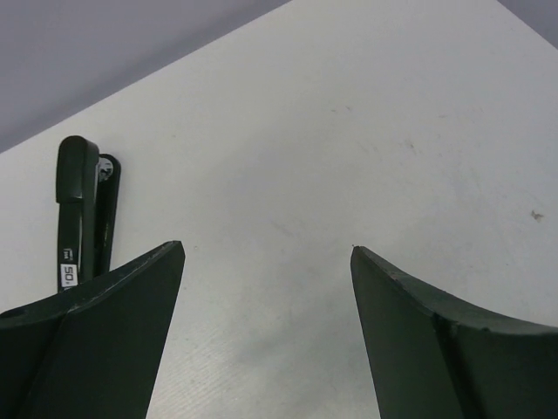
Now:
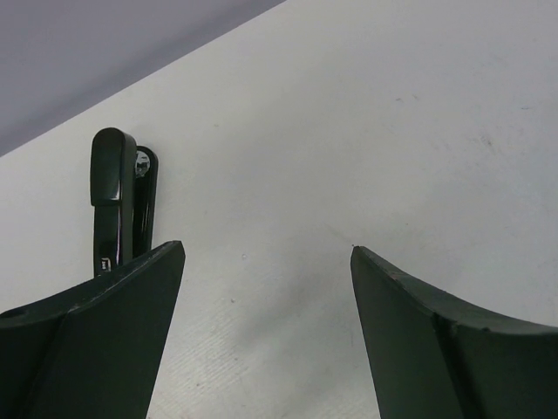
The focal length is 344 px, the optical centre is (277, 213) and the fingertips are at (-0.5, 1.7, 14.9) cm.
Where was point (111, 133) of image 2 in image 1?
[76, 140]
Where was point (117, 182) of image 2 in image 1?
[80, 183]
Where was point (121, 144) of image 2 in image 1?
[84, 149]
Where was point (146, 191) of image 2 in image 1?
[109, 197]
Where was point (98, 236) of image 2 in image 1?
[63, 232]
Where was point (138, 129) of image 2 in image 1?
[104, 140]
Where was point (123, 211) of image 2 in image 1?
[85, 212]
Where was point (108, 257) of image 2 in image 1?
[71, 250]
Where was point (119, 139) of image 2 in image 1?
[82, 145]
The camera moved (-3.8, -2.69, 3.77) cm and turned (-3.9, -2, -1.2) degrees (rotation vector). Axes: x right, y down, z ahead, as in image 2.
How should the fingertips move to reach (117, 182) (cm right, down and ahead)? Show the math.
Match in image 1: (80, 183)
Lens distortion: small
Corrected for the turn = (80, 183) rotated by (3.9, 2, 1.2) degrees = (95, 156)
Parallax in y = 156 - 182 = -26 px
Pixels from centre = 156 - 213 = -57 px
Depth = (focal length · move down - pixels from centre · move ahead) / parallax = (344 · (-2.69) - (-57) · 3.77) / (-26) = (-925.36 - (-214.89)) / (-26) = -710.47 / (-26) = 27.3 cm
Right of the camera = (x - centre x) · depth / focal length = (117 - 277) · 27.3 / 344 = -12.7 cm
Down from the camera = (y - centre y) · depth / focal length = (182 - 213) · 27.3 / 344 = -2.5 cm
From the fingertips = (right, down, depth) - fingertips = (-12.7, -2.5, 27.3) - (-0.5, 1.7, 14.9) = (-12.2, -4.2, 12.4) cm
Is that point where the fingertips would close? no
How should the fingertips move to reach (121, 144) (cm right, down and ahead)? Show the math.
Match in image 1: (84, 149)
Lens distortion: small
Corrected for the turn = (84, 149) rotated by (3.9, 2, 1.2) degrees = (98, 122)
Parallax in x = 98 - 121 = -23 px
Pixels from centre = 98 - 277 = -179 px
Depth = (focal length · move right - pixels from centre · move ahead) / parallax = (344 · (-3.8) - (-179) · 3.77) / (-23) = (-1307.2 - (-674.83)) / (-23) = -632.37 / (-23) = 27.5 cm
Right of the camera = (x - centre x) · depth / focal length = (121 - 277) · 27.5 / 344 = -12.5 cm
Down from the camera = (y - centre y) · depth / focal length = (144 - 213) · 27.5 / 344 = -5.5 cm
From the fingertips = (right, down, depth) - fingertips = (-12.5, -5.5, 27.5) - (-0.5, 1.7, 14.9) = (-12.0, -7.2, 12.6) cm
Is that point where the fingertips would close? no
